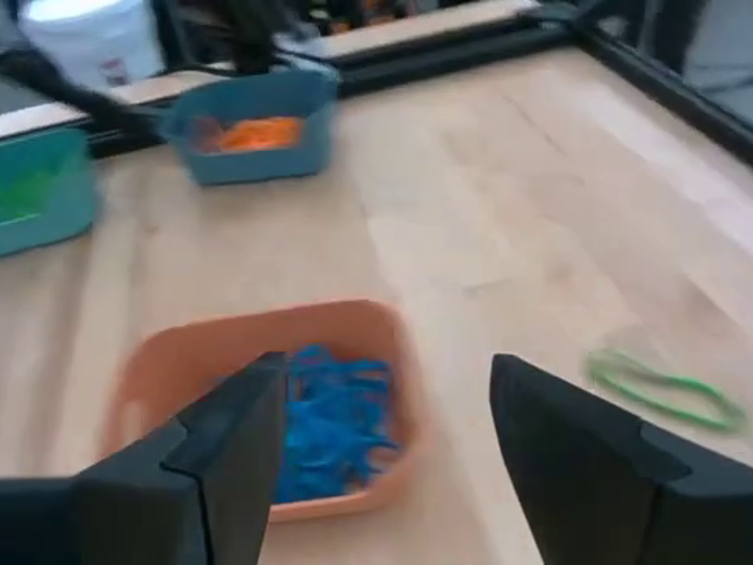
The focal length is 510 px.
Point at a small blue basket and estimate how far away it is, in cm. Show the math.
Location: (289, 93)
Edge pixels: (167, 138), (331, 118)
Apparent span = sqrt((331 - 167)^2 + (138 - 118)^2) = 165 px
Actual span ≈ 14.8 cm
Distance from the camera = focal length * actual span / apparent span = 510 * 14.8 / 165 = 45.7 cm
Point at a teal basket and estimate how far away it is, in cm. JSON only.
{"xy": [3, 198], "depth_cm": 49.6}
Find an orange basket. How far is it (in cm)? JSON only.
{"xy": [192, 353], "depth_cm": 29.6}
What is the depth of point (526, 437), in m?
0.090
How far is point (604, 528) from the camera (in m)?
0.069
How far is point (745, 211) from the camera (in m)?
0.366
